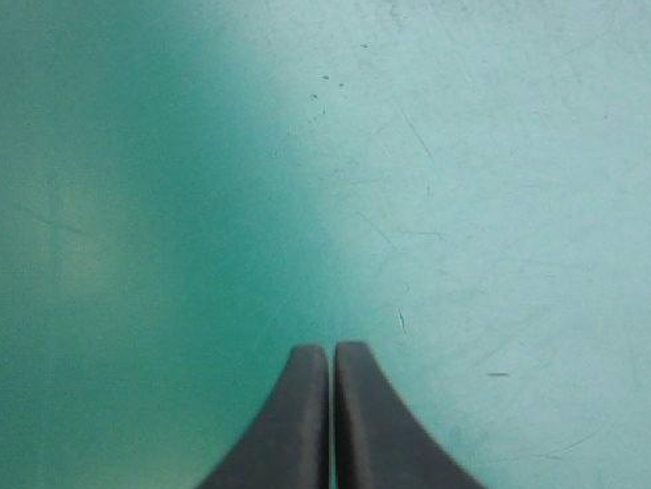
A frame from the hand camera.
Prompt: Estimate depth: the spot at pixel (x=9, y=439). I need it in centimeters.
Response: 34.0

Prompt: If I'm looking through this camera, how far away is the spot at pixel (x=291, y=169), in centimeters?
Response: 36.2

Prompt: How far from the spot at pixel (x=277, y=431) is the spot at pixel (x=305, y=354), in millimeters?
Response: 27

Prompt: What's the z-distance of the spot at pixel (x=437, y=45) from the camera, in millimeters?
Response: 371

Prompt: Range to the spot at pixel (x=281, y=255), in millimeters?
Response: 346

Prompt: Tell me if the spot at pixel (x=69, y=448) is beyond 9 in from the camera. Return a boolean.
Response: true

